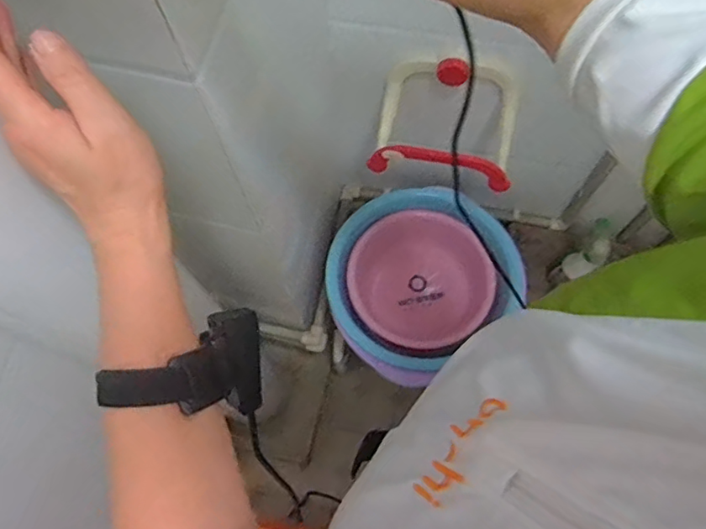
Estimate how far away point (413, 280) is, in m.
1.121
